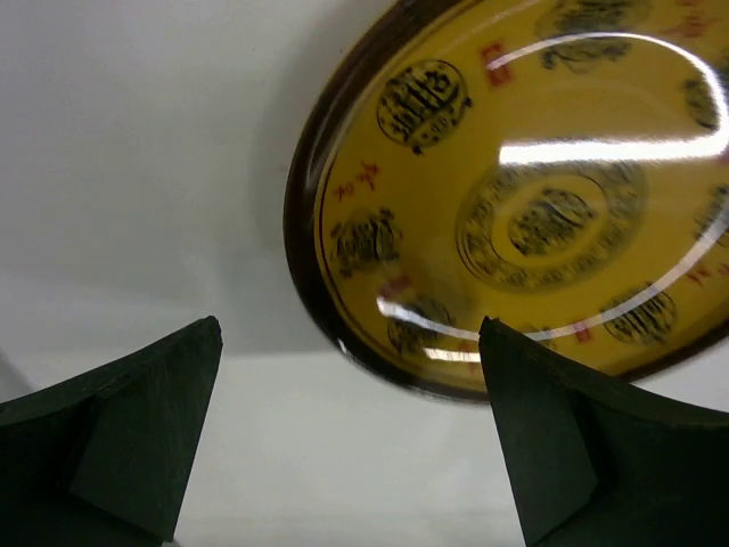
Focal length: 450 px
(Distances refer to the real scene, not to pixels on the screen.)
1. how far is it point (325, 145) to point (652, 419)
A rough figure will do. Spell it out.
nine centimetres
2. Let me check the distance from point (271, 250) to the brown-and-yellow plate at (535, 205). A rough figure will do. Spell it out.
eight centimetres
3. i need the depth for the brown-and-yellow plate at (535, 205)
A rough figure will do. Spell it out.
thirteen centimetres
